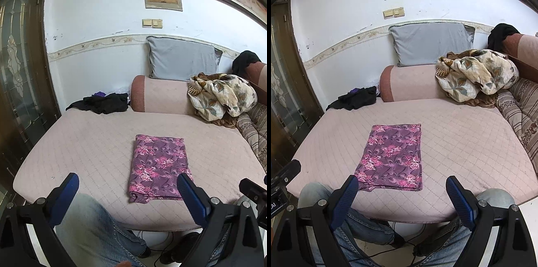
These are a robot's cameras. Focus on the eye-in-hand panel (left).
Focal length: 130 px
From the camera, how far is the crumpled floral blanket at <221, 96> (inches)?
The depth is 24.2 in.
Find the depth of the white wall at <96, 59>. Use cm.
Looks like 97.2 cm.
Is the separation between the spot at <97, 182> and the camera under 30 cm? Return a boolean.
false
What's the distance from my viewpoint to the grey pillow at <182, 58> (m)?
Roughly 0.801 m.
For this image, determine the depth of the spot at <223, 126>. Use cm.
Maybe 69.5 cm.
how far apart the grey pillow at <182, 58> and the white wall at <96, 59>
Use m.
approx 0.741 m
